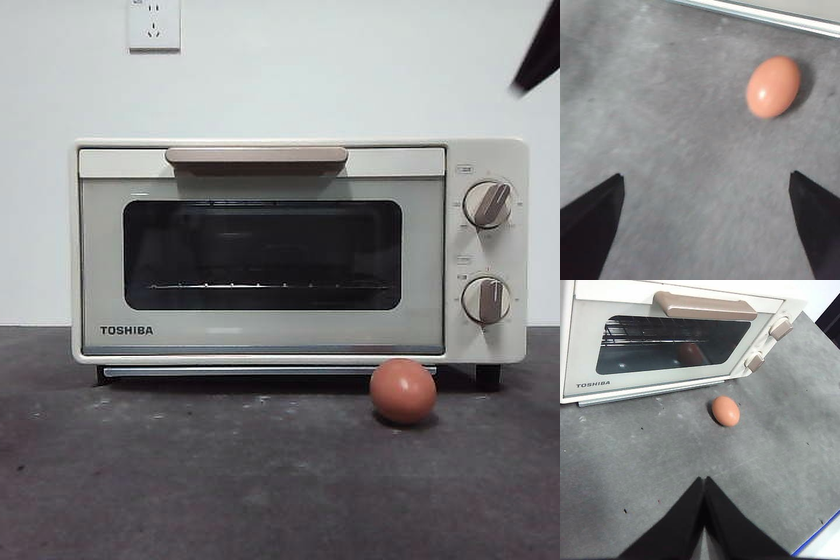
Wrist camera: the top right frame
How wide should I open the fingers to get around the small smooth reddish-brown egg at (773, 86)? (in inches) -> Approx. 1.7 in
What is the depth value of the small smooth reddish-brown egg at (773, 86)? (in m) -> Approx. 0.283 m
